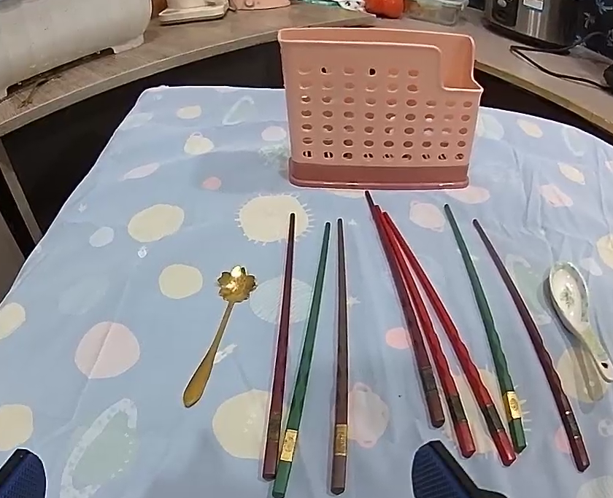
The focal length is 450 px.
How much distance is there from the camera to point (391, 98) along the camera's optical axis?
38.6cm

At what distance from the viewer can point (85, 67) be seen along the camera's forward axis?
25.65 inches

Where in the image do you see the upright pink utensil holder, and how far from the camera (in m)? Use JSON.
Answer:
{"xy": [378, 121], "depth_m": 0.400}

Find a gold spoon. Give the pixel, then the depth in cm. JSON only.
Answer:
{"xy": [221, 334], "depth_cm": 29.8}

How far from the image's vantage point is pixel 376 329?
30.5 centimetres

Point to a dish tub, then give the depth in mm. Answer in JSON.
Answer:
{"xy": [35, 26], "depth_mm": 547}

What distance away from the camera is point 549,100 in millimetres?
682

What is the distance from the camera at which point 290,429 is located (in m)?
0.240

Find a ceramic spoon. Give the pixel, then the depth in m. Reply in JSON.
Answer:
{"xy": [579, 318], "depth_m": 0.307}

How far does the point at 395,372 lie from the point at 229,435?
112 millimetres

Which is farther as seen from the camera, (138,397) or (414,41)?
(414,41)

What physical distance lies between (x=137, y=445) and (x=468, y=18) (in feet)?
4.239

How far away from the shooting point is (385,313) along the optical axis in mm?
317

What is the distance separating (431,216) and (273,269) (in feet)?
0.522

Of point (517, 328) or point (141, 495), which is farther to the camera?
point (517, 328)

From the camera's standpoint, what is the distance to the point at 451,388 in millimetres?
263

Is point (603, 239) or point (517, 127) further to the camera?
point (517, 127)

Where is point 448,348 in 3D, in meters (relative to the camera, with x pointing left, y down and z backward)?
(-0.099, 0.065, -0.294)

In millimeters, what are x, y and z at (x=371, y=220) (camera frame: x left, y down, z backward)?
(-59, -26, -399)

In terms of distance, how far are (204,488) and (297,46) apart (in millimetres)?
339

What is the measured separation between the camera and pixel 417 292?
32.8 cm

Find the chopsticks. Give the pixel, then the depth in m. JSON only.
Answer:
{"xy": [414, 325], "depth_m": 0.303}
